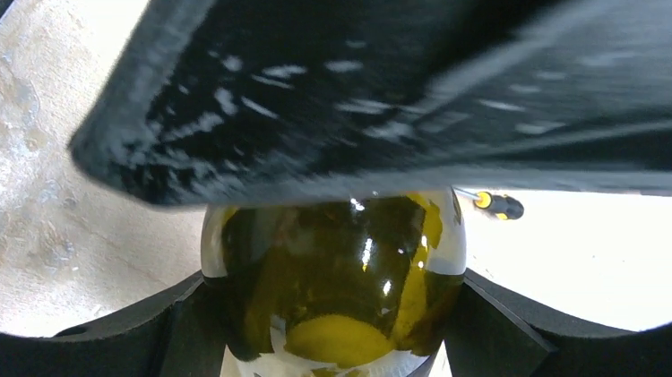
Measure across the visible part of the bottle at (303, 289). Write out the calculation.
True size ≈ 6.3 cm
Edge pixels: (214, 295), (462, 281)
Size in pixels = √((462 − 214)² + (295 − 281)²) = 248 px
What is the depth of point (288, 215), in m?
0.08
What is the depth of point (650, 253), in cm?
56.8
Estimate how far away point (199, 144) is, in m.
0.04
